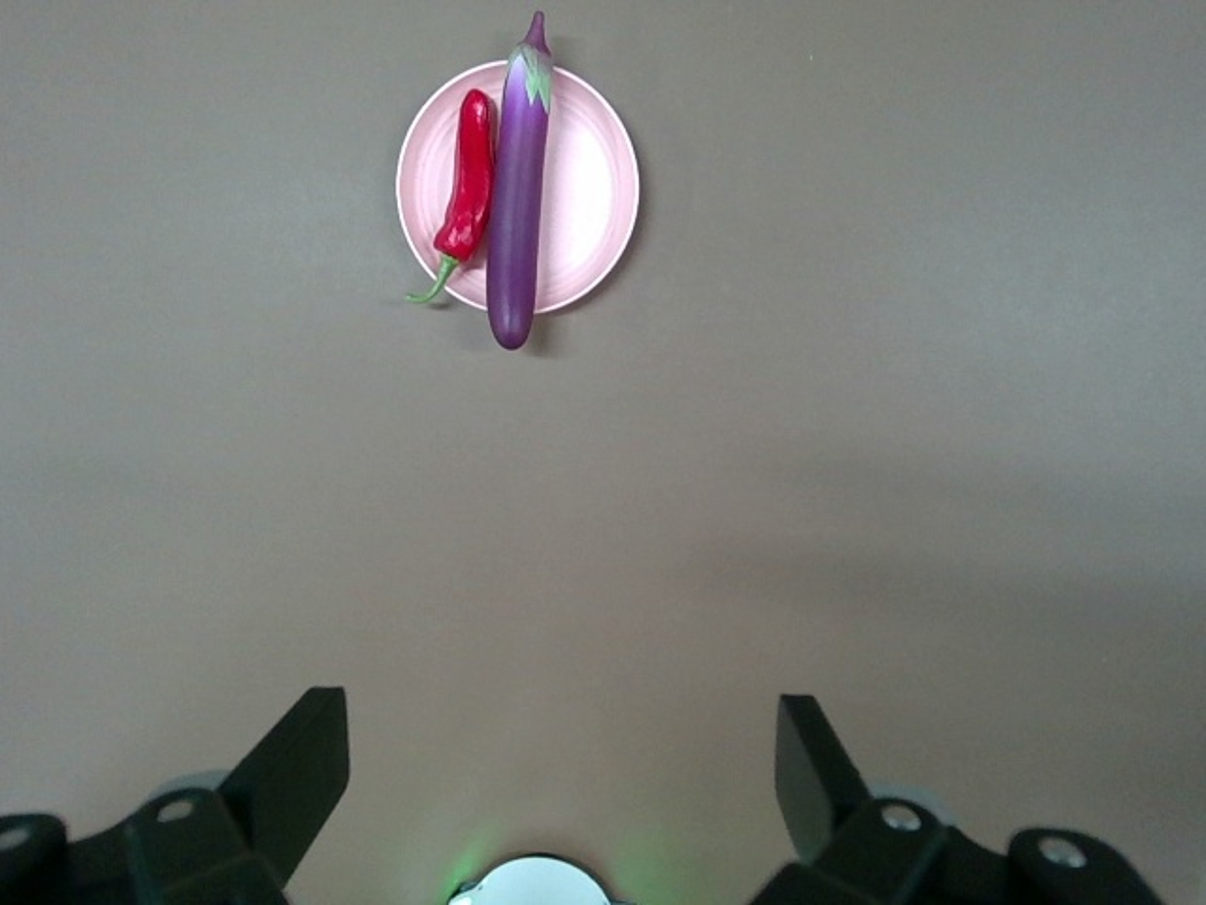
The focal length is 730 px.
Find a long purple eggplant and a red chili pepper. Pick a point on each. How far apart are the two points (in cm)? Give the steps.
Long purple eggplant: at (515, 189), depth ≈ 55.3 cm
Red chili pepper: at (466, 180), depth ≈ 57.2 cm
Gap across the image ≈ 4.4 cm
Depth gap = 57.2 − 55.3 = 1.9 cm
Distance = √(gap across the image² + depth gap²) = √(4.4² + 1.9²) = 4.8 cm
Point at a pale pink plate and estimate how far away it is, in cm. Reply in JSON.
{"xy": [588, 189], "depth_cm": 60.2}
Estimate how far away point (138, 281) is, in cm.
64.4
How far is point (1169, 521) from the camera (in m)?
0.632
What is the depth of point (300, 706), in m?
0.141
